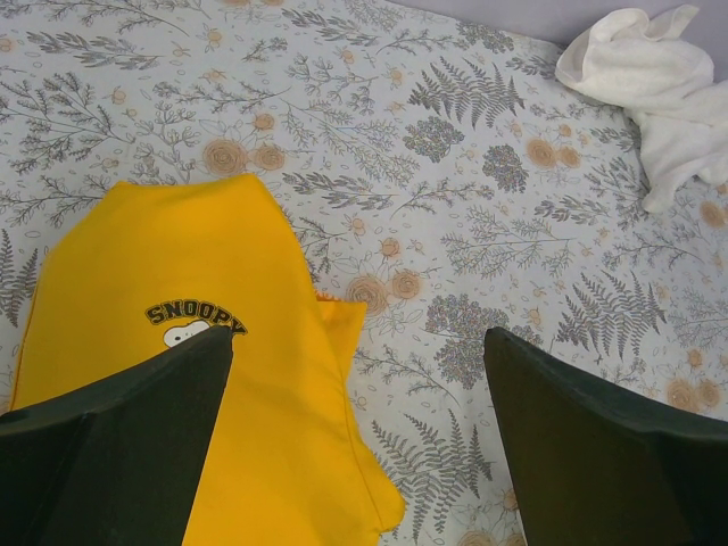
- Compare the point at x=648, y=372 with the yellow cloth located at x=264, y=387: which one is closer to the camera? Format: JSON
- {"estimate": "yellow cloth located at x=264, y=387"}
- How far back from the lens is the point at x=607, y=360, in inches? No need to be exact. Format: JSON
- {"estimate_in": 18}
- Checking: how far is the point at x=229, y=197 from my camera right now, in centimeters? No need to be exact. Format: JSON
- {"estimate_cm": 32}
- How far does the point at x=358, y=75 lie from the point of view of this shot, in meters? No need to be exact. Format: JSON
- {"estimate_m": 0.48}
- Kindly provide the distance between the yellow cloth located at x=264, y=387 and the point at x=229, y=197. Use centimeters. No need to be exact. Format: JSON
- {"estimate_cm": 14}
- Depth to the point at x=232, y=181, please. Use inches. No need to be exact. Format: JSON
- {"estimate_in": 13}
